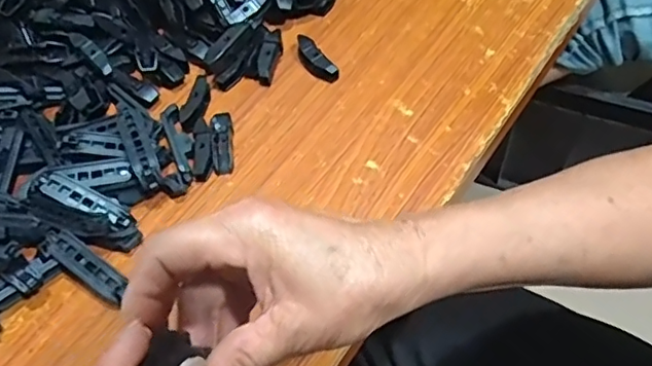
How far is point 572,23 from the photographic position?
488mm

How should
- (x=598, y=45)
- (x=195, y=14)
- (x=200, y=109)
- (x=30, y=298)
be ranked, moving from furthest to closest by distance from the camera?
(x=598, y=45) → (x=195, y=14) → (x=200, y=109) → (x=30, y=298)

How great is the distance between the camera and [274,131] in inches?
18.31

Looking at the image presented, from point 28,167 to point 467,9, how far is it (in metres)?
0.39

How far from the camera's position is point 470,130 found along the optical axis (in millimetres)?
444

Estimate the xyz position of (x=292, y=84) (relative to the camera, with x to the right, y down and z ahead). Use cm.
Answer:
(-2.8, -8.3, 48.8)

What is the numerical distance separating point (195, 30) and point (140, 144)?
13.9 cm

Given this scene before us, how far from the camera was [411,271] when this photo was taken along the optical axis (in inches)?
10.22

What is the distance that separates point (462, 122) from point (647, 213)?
0.18 meters

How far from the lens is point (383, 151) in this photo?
1.451 feet

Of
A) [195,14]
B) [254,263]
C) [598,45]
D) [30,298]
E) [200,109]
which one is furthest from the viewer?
[598,45]

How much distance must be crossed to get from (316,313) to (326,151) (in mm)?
217

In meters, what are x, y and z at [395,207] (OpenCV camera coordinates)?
(0.050, 0.017, 0.415)

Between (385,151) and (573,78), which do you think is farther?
(573,78)

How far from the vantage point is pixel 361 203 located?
0.42 metres

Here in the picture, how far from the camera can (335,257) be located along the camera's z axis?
0.816 feet

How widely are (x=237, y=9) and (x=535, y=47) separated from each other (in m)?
0.25

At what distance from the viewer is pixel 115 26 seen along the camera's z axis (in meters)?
0.51

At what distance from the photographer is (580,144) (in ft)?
3.51

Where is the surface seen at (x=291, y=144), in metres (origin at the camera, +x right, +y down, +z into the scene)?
(-0.027, -0.030, 0.455)

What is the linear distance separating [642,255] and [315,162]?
232 mm

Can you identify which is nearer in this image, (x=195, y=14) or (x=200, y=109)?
(x=200, y=109)
